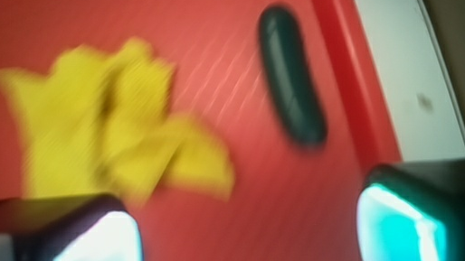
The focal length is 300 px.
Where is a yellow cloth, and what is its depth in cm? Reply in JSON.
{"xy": [98, 133], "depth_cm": 12.9}
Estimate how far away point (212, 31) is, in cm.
15.7
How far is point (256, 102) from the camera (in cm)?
15.5
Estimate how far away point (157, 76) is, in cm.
14.8
